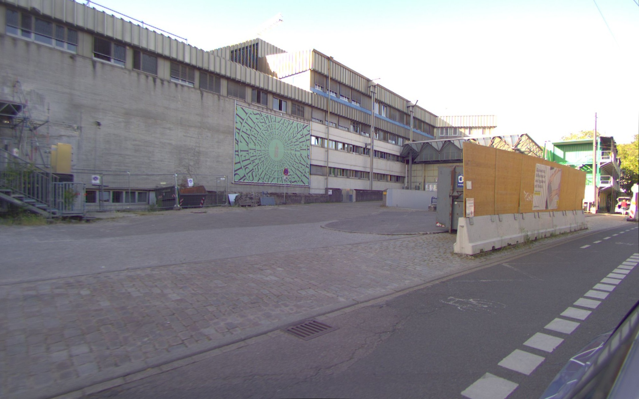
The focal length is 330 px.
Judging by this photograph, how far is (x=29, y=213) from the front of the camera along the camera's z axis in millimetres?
11057

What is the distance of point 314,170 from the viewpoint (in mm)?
35402

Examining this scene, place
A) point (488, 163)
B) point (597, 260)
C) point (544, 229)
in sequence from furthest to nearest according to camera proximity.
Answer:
point (544, 229) > point (488, 163) > point (597, 260)

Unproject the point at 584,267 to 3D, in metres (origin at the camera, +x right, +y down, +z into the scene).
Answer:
(6.10, 1.56, 7.49)

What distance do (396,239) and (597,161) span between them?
128 ft

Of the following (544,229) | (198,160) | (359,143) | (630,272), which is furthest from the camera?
(359,143)

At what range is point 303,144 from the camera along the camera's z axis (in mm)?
33583

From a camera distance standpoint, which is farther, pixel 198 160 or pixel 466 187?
pixel 198 160

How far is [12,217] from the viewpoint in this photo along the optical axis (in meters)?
10.7

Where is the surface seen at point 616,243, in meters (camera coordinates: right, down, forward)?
(10.37, 1.60, 11.37)

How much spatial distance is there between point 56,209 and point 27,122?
8464mm

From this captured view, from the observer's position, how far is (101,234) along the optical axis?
31.5ft

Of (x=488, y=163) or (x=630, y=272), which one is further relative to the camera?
(x=488, y=163)

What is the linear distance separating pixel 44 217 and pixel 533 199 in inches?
684

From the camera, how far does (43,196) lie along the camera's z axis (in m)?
12.8

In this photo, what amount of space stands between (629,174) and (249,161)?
76.7m

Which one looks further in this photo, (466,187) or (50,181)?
(50,181)

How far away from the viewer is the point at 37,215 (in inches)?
436

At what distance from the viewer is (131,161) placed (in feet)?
70.2

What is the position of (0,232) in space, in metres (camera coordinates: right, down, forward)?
(-8.54, 0.96, 8.96)

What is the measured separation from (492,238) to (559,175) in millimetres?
7017

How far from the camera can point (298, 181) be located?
1308 inches

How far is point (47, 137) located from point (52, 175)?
22.3 feet
